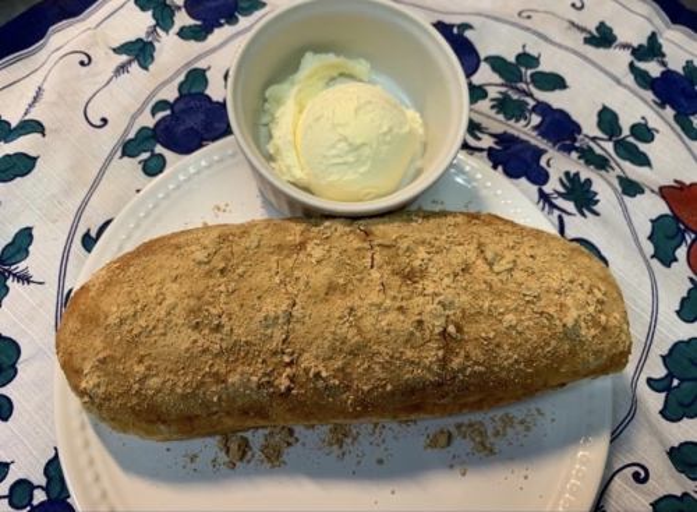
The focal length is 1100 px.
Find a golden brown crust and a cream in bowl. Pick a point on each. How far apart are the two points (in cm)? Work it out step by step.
Golden brown crust: at (338, 322), depth ≈ 36.4 cm
Cream in bowl: at (340, 131), depth ≈ 40.2 cm
Gap across the image ≈ 6.7 cm
Depth gap = 40.2 − 36.4 = 3.8 cm
Distance = √(gap across the image² + depth gap²) = √(6.7² + 3.8²) = 7.7 cm
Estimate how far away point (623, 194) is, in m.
0.466
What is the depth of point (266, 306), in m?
0.365
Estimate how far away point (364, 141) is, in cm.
40.1
